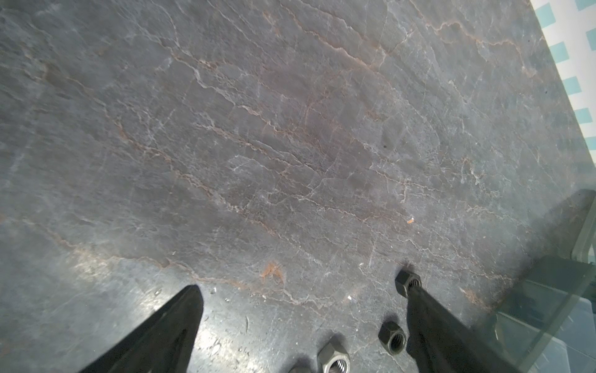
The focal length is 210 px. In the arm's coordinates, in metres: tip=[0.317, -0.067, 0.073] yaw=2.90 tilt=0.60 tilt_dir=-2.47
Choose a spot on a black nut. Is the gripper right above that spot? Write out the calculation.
Black nut: at (406, 280)
Where the gripper would land: (267, 254)
Offset right in the picture: about 0.126 m
Offset up in the picture: about -0.035 m
Picture right, in the arm's axes = (cos(yaw), sin(yaw)) = (cos(2.90), sin(2.90)) = (-0.971, 0.239)
Picture up, in the arm's axes = (-sin(yaw), cos(yaw)) = (-0.239, -0.971)
Move = offset right * picture right + offset up * picture up = 0.126 * (-0.971, 0.239) + (-0.035) * (-0.239, -0.971) = (-0.114, 0.064) m
Goal = tip + move = (0.317, -0.067) + (-0.114, 0.064) = (0.203, -0.003) m
Length of the move = sqrt((-0.114)^2 + 0.064^2) = 0.131 m
Lined up (within 0.02 m)? 0.131 >= 0.02, so no
